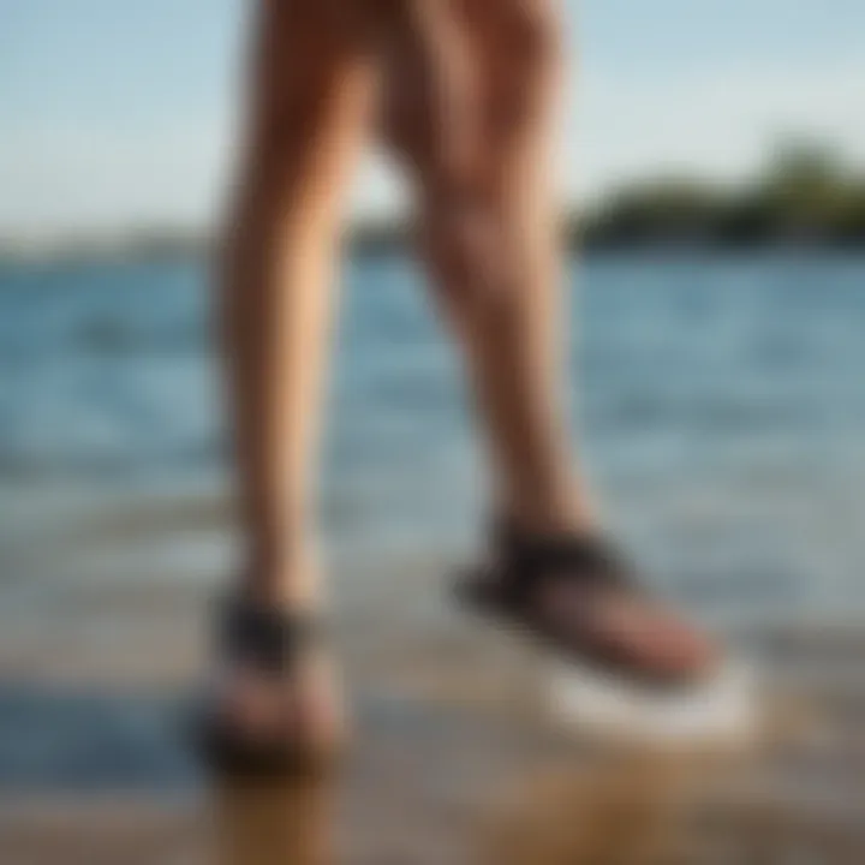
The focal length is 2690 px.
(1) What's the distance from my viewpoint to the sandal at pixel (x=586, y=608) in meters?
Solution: 2.31
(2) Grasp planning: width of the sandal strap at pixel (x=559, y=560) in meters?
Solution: 0.04
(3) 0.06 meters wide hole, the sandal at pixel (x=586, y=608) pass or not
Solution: no
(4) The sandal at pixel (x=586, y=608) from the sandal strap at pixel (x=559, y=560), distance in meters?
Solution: 0.05
